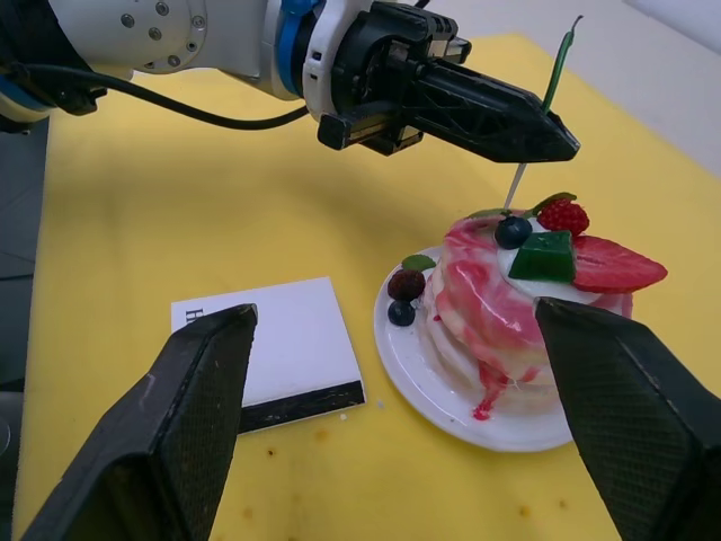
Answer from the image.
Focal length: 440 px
The image puts the raspberry at (563,218) at a depth of 173 mm.
Along the optical axis, the point at (327,257) is offset behind the blueberry at (513,233) by 89 mm.
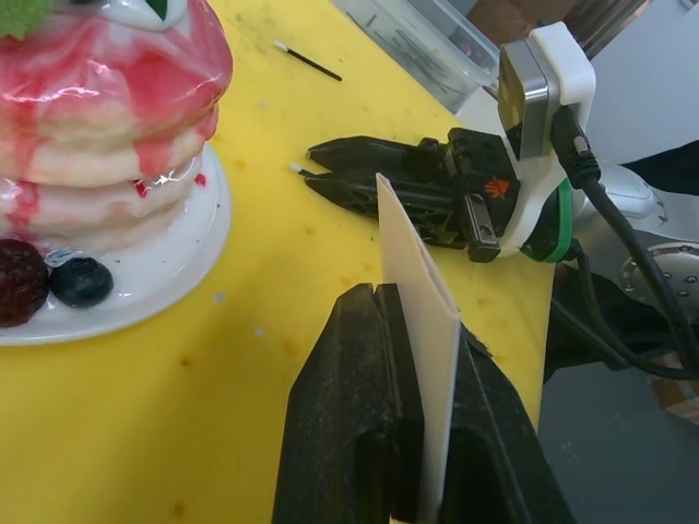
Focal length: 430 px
The image puts the point at (58,444) at a depth of 99 mm.
